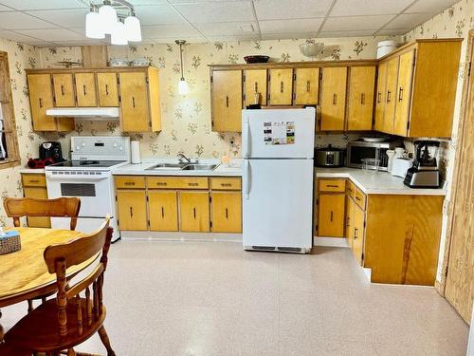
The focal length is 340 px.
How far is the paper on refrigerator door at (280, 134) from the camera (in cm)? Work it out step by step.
Opposite edges: (263, 133), (295, 133)
True span ≈ 32.8 cm
Span in pixels = 295 - 263 = 32 px
Distance from the camera = focal length * true span / span in pixels = 340 * 32.8 / 32 = 348.5 cm
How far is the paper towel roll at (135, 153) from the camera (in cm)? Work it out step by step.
Opposite edges: (135, 140), (136, 164)
True span ≈ 32.3 cm
Span in pixels = sqrt((136 - 135)^2 + (164 - 140)^2) = 24 px
Distance from the camera = focal length * true span / span in pixels = 340 * 32.3 / 24 = 457.6 cm
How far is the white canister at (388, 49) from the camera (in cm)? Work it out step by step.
Opposite edges: (376, 53), (397, 43)
True span ≈ 25.5 cm
Span in pixels = sqrt((397 - 376)^2 + (53 - 43)^2) = 23 px
Distance from the camera = focal length * true span / span in pixels = 340 * 25.5 / 23 = 377.0 cm
